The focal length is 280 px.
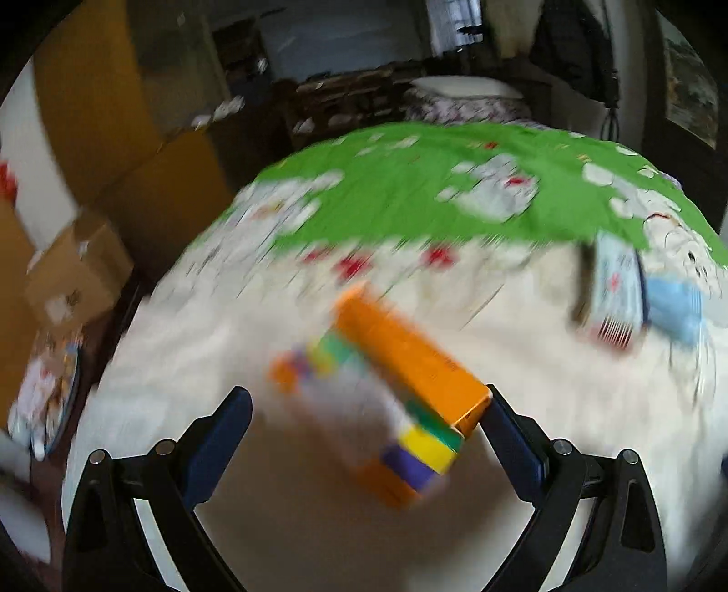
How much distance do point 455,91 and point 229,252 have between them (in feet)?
5.789

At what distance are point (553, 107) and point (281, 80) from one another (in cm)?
186.0

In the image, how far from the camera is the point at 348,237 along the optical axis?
0.247 meters

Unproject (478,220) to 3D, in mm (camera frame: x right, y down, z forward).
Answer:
(103, -82, 234)

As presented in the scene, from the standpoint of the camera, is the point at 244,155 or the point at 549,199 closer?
the point at 549,199

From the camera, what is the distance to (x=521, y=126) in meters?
0.439

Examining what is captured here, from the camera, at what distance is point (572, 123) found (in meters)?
1.190

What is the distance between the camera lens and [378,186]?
31.0 cm

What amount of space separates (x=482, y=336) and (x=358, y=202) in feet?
0.675

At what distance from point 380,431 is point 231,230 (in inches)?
11.90

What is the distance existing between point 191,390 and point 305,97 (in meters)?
1.701

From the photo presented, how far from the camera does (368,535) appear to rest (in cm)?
9.8

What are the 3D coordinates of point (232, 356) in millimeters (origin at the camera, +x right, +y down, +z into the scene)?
(-94, 32, 180)

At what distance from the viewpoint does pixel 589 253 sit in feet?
0.576

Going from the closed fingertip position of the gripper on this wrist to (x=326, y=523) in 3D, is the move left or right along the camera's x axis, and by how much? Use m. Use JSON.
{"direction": "left", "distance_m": 0.019}

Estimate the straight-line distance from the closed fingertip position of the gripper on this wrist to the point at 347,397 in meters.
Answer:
0.023

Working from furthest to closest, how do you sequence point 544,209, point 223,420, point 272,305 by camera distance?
point 544,209 > point 272,305 > point 223,420

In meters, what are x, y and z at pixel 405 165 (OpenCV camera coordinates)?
(0.054, -0.199, 0.346)

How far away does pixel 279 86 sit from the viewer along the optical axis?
1164 millimetres

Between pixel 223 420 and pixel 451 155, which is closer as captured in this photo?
pixel 223 420

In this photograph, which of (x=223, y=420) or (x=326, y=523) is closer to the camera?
(x=223, y=420)

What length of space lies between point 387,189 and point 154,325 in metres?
0.294

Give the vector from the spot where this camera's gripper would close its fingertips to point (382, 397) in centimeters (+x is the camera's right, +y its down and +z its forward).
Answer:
(0.9, 1.1, 1.3)

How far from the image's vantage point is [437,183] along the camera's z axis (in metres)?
0.293

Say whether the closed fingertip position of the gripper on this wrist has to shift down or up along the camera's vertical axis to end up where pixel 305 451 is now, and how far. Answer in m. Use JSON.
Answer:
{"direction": "down", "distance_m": 0.039}

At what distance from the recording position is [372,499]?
0.110 metres

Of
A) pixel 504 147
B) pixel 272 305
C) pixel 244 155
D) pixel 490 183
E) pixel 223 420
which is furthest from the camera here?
pixel 244 155
